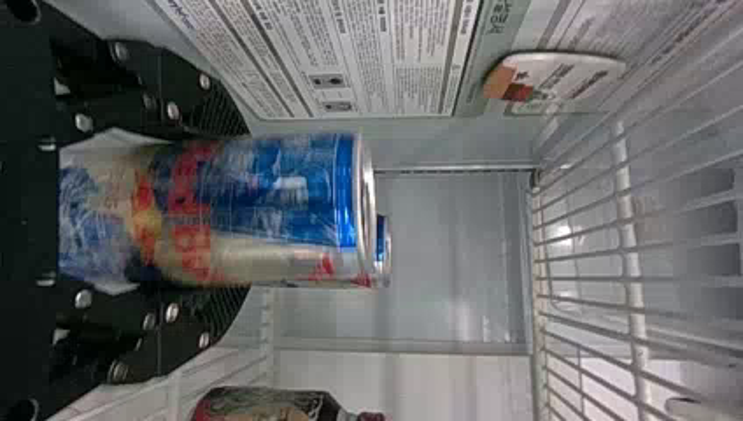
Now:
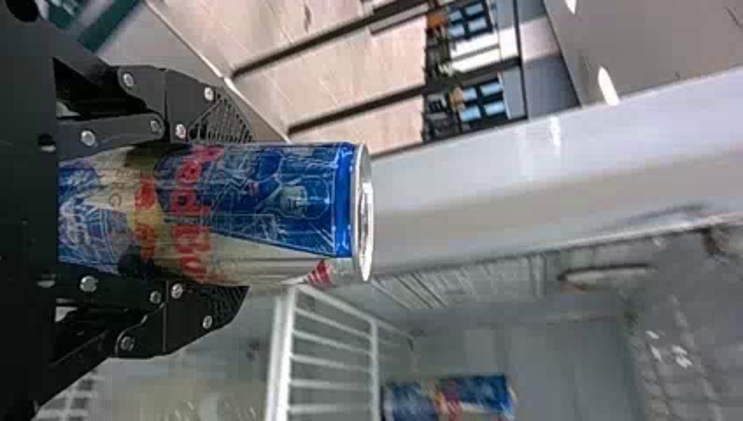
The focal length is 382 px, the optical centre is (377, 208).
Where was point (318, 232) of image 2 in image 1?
moved
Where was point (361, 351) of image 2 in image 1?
hidden
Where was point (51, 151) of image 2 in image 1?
on the gripper
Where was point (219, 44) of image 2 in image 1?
out of view
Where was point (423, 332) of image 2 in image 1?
hidden
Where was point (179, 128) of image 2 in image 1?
moved
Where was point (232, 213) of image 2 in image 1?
moved
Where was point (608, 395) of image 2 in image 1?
[490, 257]
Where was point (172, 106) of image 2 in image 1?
moved
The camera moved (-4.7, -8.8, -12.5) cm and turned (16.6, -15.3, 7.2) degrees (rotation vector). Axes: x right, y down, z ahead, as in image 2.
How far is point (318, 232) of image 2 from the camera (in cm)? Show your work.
Match in image 1: it moved, so can't triangulate
Depth by eye: about 12.7 cm
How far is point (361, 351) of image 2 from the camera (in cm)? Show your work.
Match in image 1: hidden, so can't triangulate
Depth by eye: about 38.3 cm
